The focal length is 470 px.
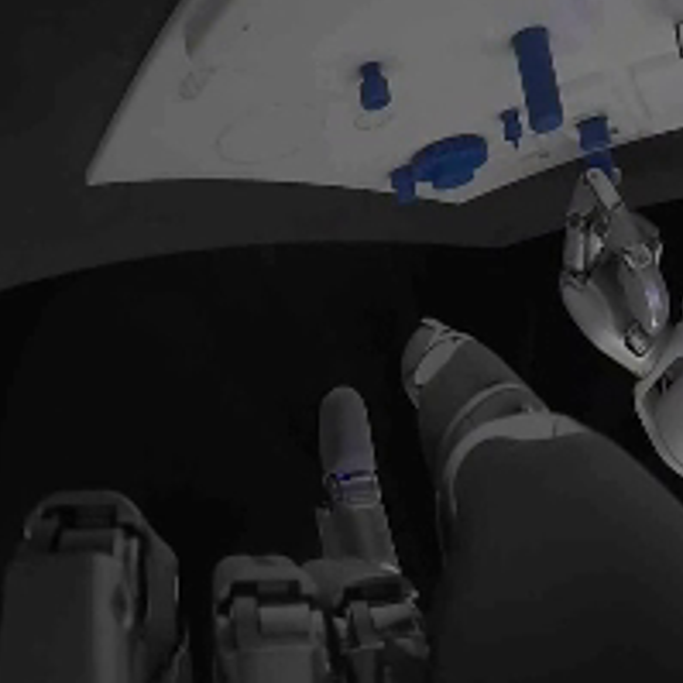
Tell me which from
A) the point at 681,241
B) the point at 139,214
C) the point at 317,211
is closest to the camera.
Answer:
the point at 139,214

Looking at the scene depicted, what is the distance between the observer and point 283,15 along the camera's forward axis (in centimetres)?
16.3

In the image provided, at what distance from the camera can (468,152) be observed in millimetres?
343

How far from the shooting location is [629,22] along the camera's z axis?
202mm

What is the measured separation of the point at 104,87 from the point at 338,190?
0.240m

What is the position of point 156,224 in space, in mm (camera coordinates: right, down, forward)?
(-142, -76, 354)

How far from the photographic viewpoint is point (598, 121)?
30.9 cm

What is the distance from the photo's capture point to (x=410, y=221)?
0.580 metres

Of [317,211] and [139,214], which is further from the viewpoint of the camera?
[317,211]

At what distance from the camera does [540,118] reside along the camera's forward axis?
0.193 m

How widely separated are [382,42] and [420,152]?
0.169 m

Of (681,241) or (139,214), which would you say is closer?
(139,214)

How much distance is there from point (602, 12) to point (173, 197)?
275mm

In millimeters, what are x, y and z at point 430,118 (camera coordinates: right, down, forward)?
(54, -122, 305)

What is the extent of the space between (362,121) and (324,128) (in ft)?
0.077

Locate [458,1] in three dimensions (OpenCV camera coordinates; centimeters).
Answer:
(3.9, -11.2, 17.2)

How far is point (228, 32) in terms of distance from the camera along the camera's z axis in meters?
0.163

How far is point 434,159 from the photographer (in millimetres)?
347

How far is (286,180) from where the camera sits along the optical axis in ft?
1.142

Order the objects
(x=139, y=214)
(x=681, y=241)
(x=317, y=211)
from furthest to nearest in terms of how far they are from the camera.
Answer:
(x=681, y=241) > (x=317, y=211) > (x=139, y=214)

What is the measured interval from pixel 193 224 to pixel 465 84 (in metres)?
0.234

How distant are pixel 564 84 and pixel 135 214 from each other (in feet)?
0.959
